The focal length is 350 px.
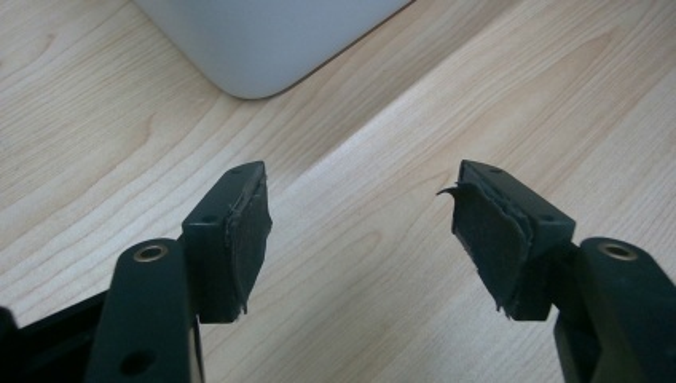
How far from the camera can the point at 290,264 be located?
16.0cm

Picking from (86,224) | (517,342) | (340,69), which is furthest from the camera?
(340,69)

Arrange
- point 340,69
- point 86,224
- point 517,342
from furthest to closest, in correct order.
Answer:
1. point 340,69
2. point 86,224
3. point 517,342

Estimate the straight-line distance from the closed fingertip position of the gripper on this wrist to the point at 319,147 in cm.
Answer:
7.8

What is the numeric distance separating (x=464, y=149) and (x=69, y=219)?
203 mm

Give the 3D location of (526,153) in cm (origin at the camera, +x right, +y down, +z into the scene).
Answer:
(9.9, -2.0, 18.0)

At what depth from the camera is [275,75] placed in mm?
177

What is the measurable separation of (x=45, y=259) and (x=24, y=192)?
0.133 feet

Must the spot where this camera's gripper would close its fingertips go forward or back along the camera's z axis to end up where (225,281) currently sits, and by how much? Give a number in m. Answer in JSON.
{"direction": "back", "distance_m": 0.034}

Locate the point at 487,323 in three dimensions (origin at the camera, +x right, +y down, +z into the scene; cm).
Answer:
(6.5, 5.7, 15.0)

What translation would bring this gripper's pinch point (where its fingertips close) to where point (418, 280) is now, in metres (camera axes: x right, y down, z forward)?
(0.032, 0.045, 0.049)

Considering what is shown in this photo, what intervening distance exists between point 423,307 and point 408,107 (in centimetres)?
10.5

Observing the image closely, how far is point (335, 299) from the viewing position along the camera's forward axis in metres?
0.15

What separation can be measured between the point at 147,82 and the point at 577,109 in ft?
0.80

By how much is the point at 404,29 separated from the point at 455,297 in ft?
0.52

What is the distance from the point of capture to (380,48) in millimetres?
207

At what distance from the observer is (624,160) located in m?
0.18

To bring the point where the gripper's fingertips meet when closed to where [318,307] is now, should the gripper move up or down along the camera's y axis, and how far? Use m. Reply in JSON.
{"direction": "down", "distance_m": 0.056}

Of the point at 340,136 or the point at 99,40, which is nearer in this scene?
the point at 340,136

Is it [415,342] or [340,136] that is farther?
[340,136]

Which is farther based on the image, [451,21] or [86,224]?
[451,21]

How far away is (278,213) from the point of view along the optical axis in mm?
169

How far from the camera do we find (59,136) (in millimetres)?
188

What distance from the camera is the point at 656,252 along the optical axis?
0.16 m

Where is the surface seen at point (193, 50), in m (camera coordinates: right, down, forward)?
(-0.069, -0.068, 0.164)

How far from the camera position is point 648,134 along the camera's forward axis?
0.603 ft

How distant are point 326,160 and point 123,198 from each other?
0.10 m
